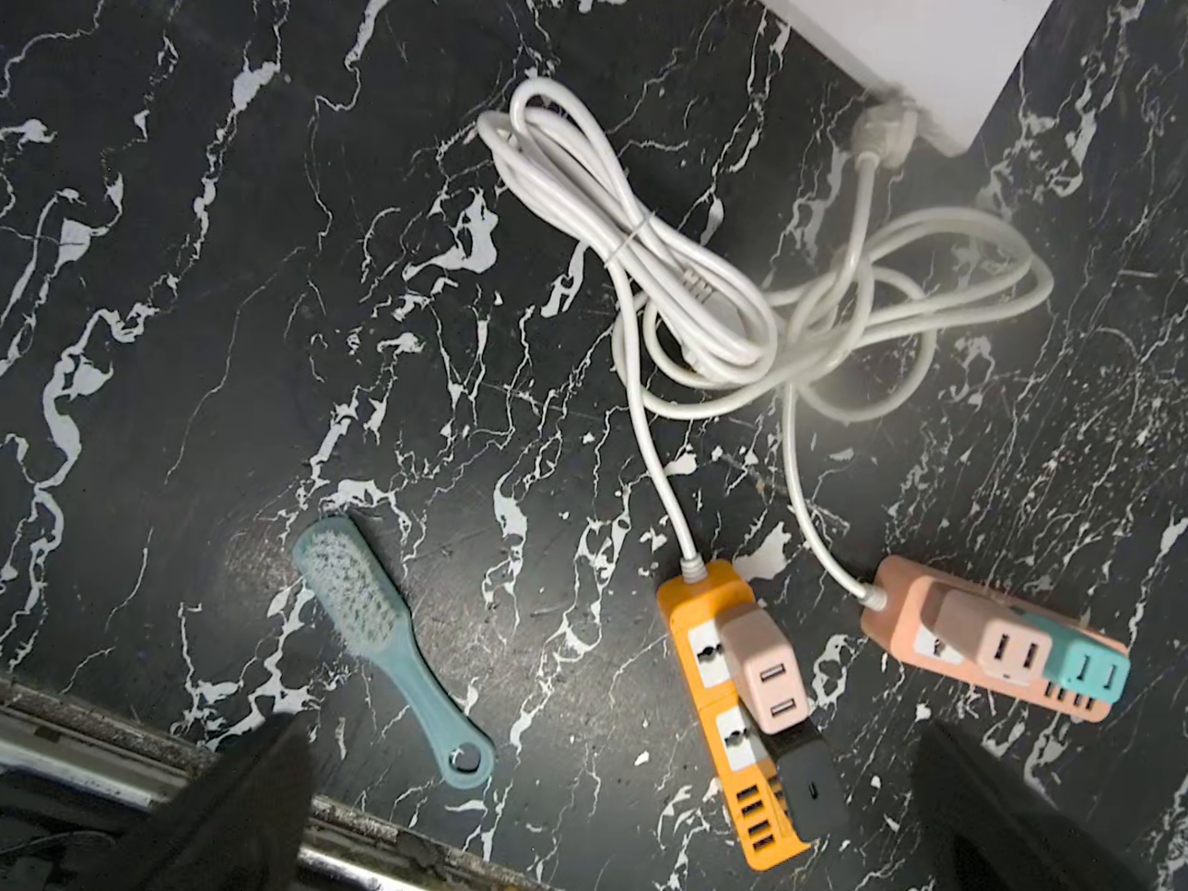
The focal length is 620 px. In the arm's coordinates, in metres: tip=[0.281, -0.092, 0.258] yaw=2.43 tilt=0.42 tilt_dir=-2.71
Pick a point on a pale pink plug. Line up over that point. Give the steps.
Pale pink plug: at (758, 652)
Going straight down, the gripper lands at: (534, 462)
Offset right in the image ≈ 0.100 m
Offset up in the image ≈ -0.075 m
Image right, in the arm's axes = (cos(yaw), sin(yaw)) = (cos(2.43), sin(2.43)) = (-0.757, 0.653)
Image up, in the arm's axes = (-sin(yaw), cos(yaw)) = (-0.653, -0.757)
Move = offset right · image right + offset up · image up = 0.100 · (-0.757, 0.653) + (-0.075) · (-0.653, -0.757) = (-0.027, 0.122) m
New position = tip + move = (0.281, -0.092) + (-0.027, 0.122) = (0.254, 0.030) m
Distance to move = √((-0.027)² + 0.122²) = 0.125 m
Lined up already (within 0.02 m)? 0.125 ≥ 0.02, so no
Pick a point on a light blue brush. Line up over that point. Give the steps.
Light blue brush: at (334, 560)
Going straight down, the gripper lands at: (534, 462)
Offset right in the image ≈ -0.102 m
Offset up in the image ≈ -0.042 m
Image right, in the arm's axes = (cos(yaw), sin(yaw)) = (cos(2.43), sin(2.43)) = (-0.757, 0.653)
Image up, in the arm's axes = (-sin(yaw), cos(yaw)) = (-0.653, -0.757)
Move = offset right · image right + offset up · image up = -0.102 · (-0.757, 0.653) + (-0.042) · (-0.653, -0.757) = (0.105, -0.035) m
New position = tip + move = (0.281, -0.092) + (0.105, -0.035) = (0.386, -0.127) m
Distance to move = √(0.105² + (-0.035)²) = 0.111 m
Lined up already (within 0.02 m)? 0.111 ≥ 0.02, so no
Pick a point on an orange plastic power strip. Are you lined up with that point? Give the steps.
Orange plastic power strip: at (689, 606)
Going straight down, the gripper lands at: (534, 462)
Offset right in the image ≈ 0.080 m
Offset up in the image ≈ -0.070 m
Image right, in the arm's axes = (cos(yaw), sin(yaw)) = (cos(2.43), sin(2.43)) = (-0.757, 0.653)
Image up, in the arm's axes = (-sin(yaw), cos(yaw)) = (-0.653, -0.757)
Move = offset right · image right + offset up · image up = 0.080 · (-0.757, 0.653) + (-0.070) · (-0.653, -0.757) = (-0.015, 0.105) m
New position = tip + move = (0.281, -0.092) + (-0.015, 0.105) = (0.266, 0.013) m
Distance to move = √((-0.015)² + 0.105²) = 0.106 m
Lined up (within 0.02 m)? 0.106 ≥ 0.02, so no
